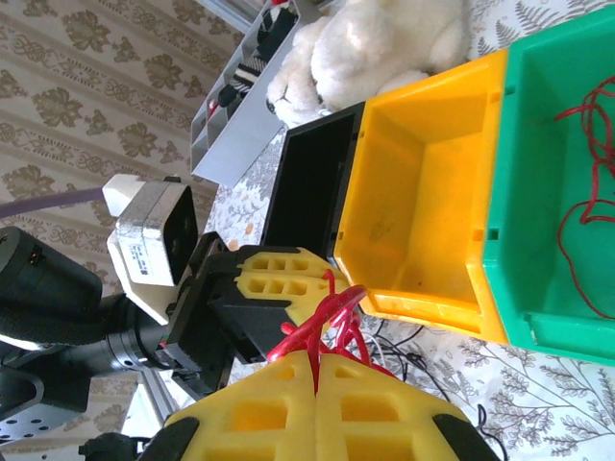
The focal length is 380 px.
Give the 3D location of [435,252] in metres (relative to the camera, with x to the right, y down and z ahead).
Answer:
(0.106, 0.018, 0.315)

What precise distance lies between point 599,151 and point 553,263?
0.078 metres

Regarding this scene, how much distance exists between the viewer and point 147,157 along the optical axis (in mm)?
728

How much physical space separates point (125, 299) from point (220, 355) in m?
0.081

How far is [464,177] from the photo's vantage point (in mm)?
315

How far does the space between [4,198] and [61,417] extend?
53.0 cm

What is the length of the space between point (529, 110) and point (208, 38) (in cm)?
70.5

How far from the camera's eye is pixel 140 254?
18.0cm

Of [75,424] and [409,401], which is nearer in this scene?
[409,401]

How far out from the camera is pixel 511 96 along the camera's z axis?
0.713ft

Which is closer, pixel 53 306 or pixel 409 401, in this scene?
pixel 409 401

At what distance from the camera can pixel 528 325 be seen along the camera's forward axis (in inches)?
8.08

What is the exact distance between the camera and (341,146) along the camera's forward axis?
1.327 feet

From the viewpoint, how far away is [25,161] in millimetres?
622

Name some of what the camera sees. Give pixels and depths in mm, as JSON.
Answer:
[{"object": "yellow bin", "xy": [423, 192], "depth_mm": 343}, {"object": "black bin", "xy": [307, 187], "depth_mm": 420}]

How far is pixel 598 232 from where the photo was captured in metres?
0.229

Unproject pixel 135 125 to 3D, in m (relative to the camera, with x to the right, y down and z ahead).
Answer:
(-0.332, -0.199, 0.707)

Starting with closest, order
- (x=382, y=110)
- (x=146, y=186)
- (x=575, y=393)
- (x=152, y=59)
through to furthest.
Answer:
(x=146, y=186) < (x=575, y=393) < (x=382, y=110) < (x=152, y=59)
